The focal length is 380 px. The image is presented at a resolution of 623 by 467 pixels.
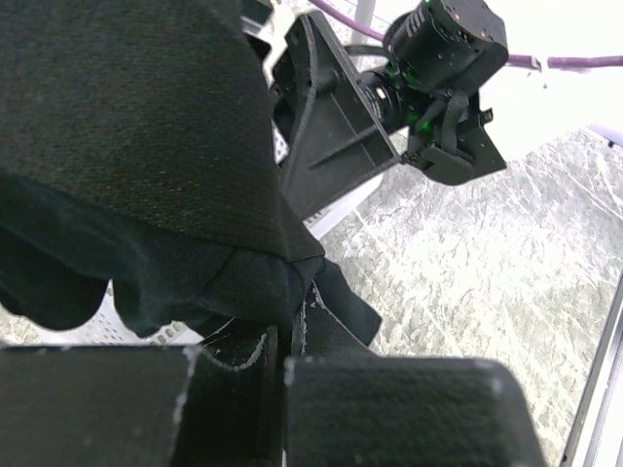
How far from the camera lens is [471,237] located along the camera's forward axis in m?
0.513

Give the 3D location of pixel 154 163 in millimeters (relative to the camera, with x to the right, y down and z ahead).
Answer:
(-33, -15, 79)

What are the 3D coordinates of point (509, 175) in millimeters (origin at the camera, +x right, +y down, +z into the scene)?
(304, -92, 577)

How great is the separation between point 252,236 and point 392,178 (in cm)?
48.1

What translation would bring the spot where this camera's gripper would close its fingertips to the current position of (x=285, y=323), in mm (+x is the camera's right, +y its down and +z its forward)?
(0, 4, -56)

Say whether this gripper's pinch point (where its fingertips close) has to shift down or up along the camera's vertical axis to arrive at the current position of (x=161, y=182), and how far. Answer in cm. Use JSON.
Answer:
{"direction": "up", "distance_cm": 2.9}

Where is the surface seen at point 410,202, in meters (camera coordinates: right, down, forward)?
(0.139, -0.046, 0.528)

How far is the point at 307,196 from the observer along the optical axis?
20.2 centimetres

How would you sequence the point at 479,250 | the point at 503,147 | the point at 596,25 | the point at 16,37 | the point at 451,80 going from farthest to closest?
1. the point at 596,25
2. the point at 479,250
3. the point at 503,147
4. the point at 451,80
5. the point at 16,37

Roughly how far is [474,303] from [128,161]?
46.7cm

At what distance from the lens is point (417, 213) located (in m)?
0.520

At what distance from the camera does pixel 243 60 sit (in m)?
0.086

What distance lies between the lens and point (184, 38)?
0.079m

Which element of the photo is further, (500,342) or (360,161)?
(500,342)

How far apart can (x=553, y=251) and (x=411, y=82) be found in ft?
1.252

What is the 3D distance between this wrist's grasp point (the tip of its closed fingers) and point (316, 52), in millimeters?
142

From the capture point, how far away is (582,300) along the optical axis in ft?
1.600

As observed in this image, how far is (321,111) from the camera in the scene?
0.719 ft

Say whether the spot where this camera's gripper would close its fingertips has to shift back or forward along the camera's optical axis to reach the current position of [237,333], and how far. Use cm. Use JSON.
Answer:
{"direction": "back", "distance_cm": 6.3}

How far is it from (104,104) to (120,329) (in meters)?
0.372

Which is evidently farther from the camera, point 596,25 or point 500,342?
point 596,25

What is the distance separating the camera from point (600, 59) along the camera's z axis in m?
0.252

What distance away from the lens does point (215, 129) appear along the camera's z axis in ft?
0.276

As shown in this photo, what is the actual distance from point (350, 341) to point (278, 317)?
0.022 m

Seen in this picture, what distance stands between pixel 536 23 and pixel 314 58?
2.056ft

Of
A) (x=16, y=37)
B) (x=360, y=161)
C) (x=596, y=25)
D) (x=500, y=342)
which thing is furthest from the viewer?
(x=596, y=25)

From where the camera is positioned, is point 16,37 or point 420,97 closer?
point 16,37
